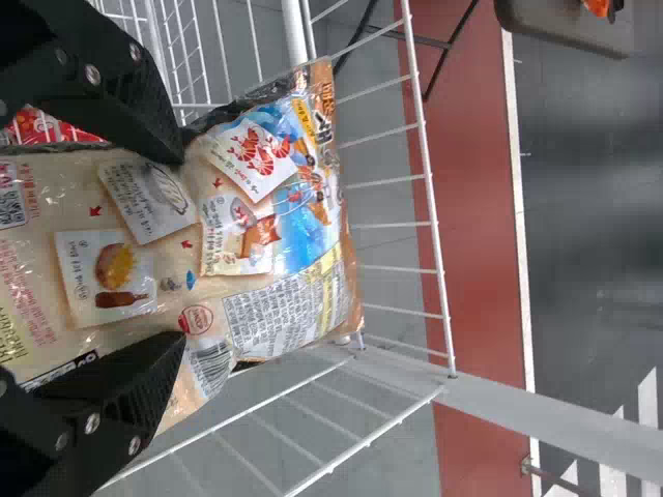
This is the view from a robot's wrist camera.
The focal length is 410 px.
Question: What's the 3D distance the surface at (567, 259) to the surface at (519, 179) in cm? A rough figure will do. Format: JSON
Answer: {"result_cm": 81}

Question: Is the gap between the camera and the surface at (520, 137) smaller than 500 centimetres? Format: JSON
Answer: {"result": true}

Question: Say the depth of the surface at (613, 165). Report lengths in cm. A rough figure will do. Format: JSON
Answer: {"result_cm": 324}

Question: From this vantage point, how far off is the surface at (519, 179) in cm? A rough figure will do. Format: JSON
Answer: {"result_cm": 232}

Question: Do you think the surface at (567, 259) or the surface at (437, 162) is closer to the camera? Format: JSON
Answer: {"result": "surface at (437, 162)"}

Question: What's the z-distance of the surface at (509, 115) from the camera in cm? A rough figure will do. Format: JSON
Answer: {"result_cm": 224}

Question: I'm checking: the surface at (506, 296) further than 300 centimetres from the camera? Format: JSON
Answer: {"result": false}

